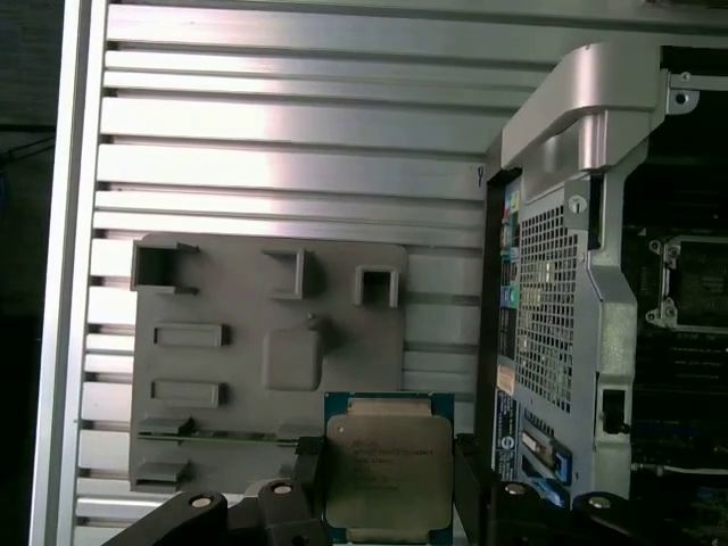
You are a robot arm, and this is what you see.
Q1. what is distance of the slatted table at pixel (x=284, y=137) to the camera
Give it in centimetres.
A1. 37.6

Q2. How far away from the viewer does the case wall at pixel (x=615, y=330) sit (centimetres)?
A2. 20.0

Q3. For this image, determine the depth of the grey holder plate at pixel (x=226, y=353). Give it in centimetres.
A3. 36.4

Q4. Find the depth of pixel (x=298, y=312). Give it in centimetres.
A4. 36.5

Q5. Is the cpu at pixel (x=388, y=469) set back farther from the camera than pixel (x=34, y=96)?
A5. No

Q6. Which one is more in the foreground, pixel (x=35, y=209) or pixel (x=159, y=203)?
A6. pixel (x=159, y=203)

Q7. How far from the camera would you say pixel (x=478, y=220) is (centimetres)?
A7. 37.4

